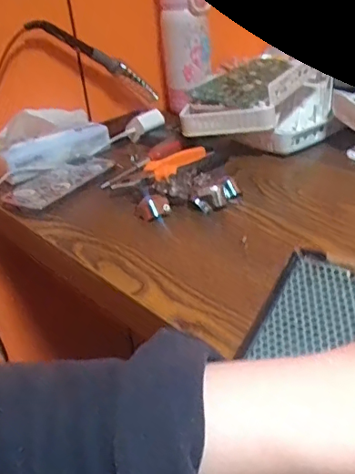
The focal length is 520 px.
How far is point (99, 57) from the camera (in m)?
0.660
